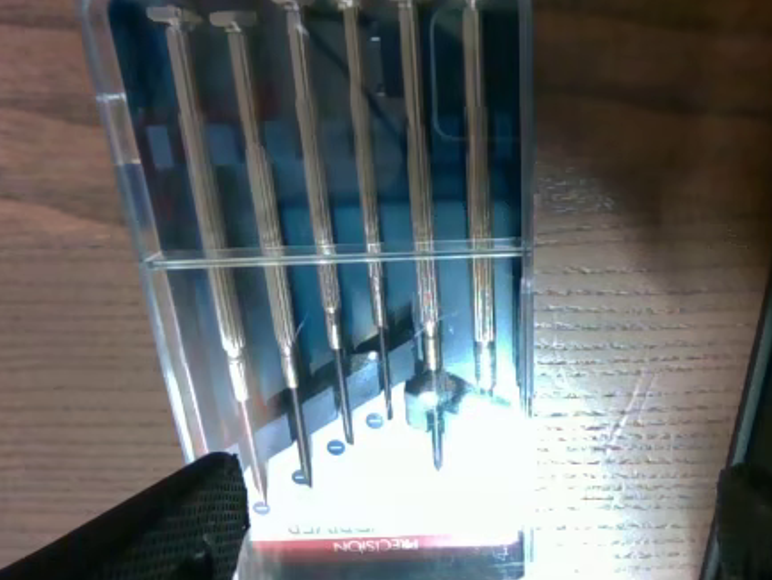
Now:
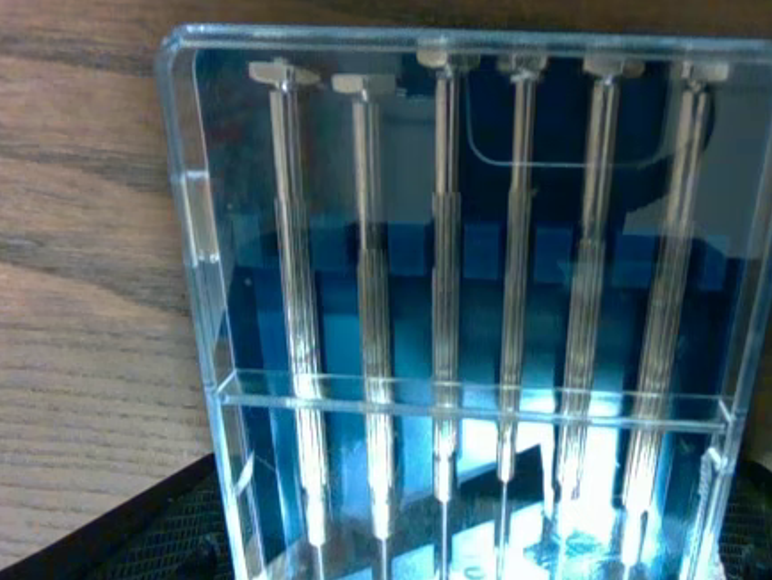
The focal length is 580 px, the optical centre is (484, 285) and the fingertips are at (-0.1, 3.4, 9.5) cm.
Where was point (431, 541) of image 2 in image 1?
[330, 386]
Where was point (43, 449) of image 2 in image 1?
[10, 355]
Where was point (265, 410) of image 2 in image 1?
[189, 284]
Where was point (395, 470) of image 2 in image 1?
[296, 327]
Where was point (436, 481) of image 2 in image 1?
[327, 332]
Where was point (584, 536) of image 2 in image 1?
[448, 370]
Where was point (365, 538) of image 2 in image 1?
[280, 391]
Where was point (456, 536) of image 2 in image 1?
[349, 381]
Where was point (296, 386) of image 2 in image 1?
[204, 252]
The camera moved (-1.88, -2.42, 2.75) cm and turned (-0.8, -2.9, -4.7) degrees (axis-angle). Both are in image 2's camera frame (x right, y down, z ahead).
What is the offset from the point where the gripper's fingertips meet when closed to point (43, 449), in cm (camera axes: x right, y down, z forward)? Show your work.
In image 1: (10, 355)
Lens distortion: small
Without the rotation = (10, 355) rotated by (0.8, 2.9, 4.7) degrees = (54, 308)
Parallax in y = 308 − 449 = -141 px
Pixels from centre = 308 − 285 = 23 px
Depth = (focal length × move down − pixels from centre × move ahead) ÷ parallax = (580 × (-2.42) − 23 × 2.75) ÷ (-141) = (-1403.6 − 63.25) ÷ (-141) = -1466.85 ÷ (-141) = 10.4 cm
Right of the camera = (x − centre x) × depth ÷ focal length = (43 − 484) × 10.4 ÷ 580 = -7.9 cm
Down from the camera = (y − centre y) × depth ÷ focal length = (449 − 285) × 10.4 ÷ 580 = 2.9 cm
From the fingertips = (right, down, depth) − fingertips = (-7.9, 2.9, 10.4) − (-0.1, 3.4, 9.5) = (-7.8, -0.5, 0.9) cm
Between the fingers? no
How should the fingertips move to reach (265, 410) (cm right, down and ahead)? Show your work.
In image 1: (189, 284)
Lens distortion: small
Without the rotation = (189, 284) rotated by (0.8, 2.9, 4.7) degrees = (226, 254)
Parallax in y = 254 − 410 = -156 px
Pixels from centre = 254 − 285 = -31 px
Depth = (focal length × move down − pixels from centre × move ahead) ÷ parallax = (580 × (-2.42) − (-31) × 2.75) ÷ (-156) = (-1403.6 − (-85.25)) ÷ (-156) = -1318.35 ÷ (-156) = 8.5 cm
Right of the camera = (x − centre x) × depth ÷ focal length = (265 − 484) × 8.5 ÷ 580 = -3.2 cm
Down from the camera = (y − centre y) × depth ÷ focal length = (410 − 285) × 8.5 ÷ 580 = 1.8 cm
From the fingertips = (right, down, depth) − fingertips = (-3.2, 1.8, 8.5) − (-0.1, 3.4, 9.5) = (-3.1, -1.6, -1.0) cm
Between the fingers? no
